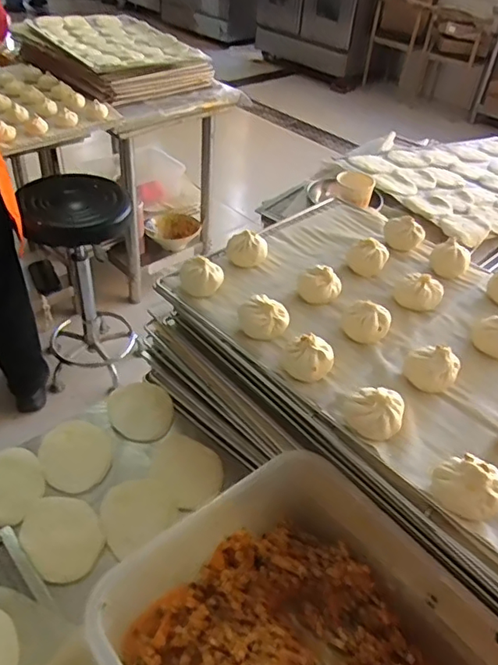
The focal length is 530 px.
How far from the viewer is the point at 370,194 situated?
0.980 m

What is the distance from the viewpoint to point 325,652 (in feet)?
1.794

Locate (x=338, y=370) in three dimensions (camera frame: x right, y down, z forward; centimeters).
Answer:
(10.4, 4.3, 62.4)

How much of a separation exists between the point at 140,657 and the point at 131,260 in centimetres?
168.4

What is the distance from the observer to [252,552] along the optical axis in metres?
0.566

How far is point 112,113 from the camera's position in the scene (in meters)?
1.491

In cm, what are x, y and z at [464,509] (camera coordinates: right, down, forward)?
(19.4, 15.9, 48.7)

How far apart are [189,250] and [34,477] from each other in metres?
1.595

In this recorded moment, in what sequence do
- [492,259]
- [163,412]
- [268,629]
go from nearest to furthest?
1. [268,629]
2. [163,412]
3. [492,259]

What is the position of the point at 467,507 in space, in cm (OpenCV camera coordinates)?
(19.6, 15.6, 48.5)

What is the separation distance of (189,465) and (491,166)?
3.675ft

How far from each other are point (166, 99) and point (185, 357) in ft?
4.093

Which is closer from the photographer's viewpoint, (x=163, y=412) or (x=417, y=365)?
(x=417, y=365)

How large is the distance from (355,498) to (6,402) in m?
1.426

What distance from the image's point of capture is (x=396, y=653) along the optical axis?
1.796 feet

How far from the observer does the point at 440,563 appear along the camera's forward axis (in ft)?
1.615

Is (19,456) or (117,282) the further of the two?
(117,282)

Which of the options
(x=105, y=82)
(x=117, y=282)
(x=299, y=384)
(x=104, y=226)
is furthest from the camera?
(x=117, y=282)

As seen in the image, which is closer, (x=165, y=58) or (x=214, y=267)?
(x=214, y=267)

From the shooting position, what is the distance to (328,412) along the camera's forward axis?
1.883 feet

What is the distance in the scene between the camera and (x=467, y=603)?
1.564 feet

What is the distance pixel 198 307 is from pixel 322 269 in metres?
0.170

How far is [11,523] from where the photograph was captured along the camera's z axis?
615 mm
